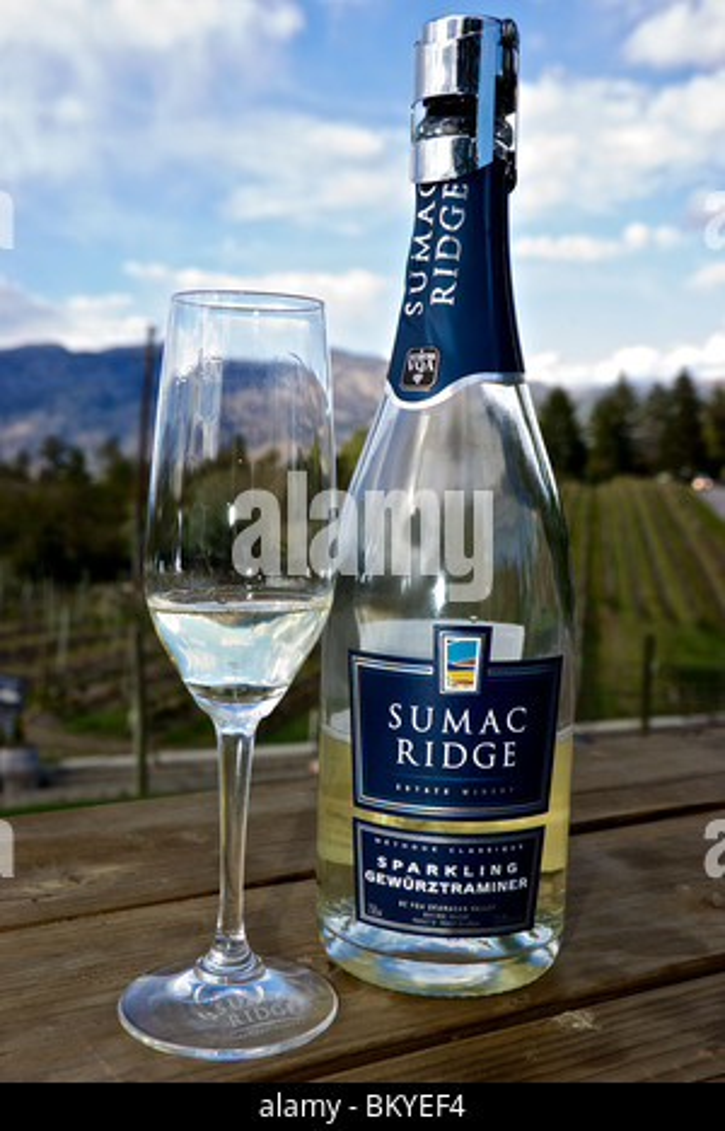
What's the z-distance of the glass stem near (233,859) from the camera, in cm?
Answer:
50.3
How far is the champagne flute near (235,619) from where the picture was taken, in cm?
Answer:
48.6
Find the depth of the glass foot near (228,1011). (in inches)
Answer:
19.6
